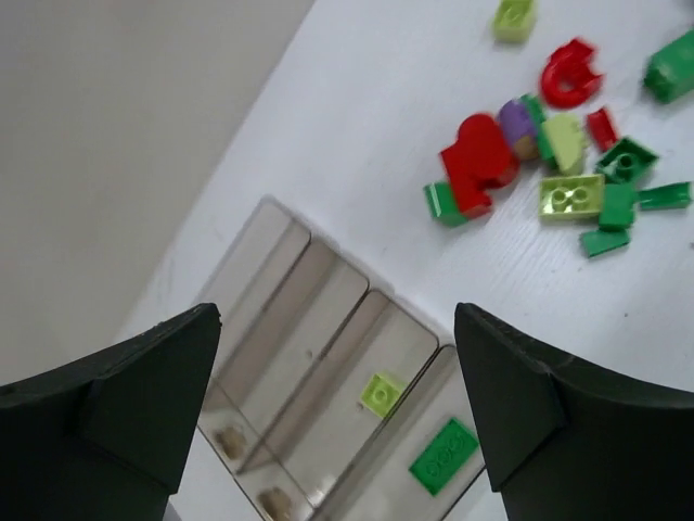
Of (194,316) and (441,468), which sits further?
(441,468)

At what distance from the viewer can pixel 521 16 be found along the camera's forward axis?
1.293 ft

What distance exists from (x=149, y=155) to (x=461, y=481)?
1.528 feet

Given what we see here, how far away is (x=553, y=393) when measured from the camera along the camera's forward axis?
0.252 feet

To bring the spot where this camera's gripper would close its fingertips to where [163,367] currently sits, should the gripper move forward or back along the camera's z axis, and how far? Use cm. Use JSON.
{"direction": "back", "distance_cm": 4.1}

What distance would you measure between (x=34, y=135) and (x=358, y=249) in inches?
12.64

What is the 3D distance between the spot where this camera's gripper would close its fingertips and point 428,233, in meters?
0.285

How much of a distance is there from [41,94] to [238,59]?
0.211 metres

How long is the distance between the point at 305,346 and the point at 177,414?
13.57 inches

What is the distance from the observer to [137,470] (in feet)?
0.312

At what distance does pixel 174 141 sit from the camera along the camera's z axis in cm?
49.5

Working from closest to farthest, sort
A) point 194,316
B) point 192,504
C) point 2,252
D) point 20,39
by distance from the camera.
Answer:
1. point 194,316
2. point 20,39
3. point 2,252
4. point 192,504

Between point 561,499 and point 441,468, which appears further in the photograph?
point 441,468

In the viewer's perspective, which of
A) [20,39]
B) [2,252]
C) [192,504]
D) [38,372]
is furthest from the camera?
[38,372]

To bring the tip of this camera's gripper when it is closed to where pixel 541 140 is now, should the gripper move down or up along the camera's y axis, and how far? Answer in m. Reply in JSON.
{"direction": "up", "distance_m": 0.122}

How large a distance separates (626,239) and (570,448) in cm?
31.9

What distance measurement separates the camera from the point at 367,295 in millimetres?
432

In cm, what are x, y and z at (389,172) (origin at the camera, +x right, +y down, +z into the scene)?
(4.2, -10.0, 44.9)

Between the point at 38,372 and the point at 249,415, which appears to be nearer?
the point at 249,415

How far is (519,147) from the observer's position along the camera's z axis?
0.350 m

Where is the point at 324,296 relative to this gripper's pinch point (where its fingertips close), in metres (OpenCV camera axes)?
(-0.021, 0.016, 0.309)

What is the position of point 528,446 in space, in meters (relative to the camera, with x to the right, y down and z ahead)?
(0.037, 0.037, 0.088)

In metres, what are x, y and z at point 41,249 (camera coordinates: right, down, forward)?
(-0.328, -0.019, 0.446)

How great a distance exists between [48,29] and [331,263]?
0.321 m

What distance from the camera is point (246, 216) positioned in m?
0.528

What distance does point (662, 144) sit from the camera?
341 millimetres

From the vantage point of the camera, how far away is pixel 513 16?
39.9 centimetres
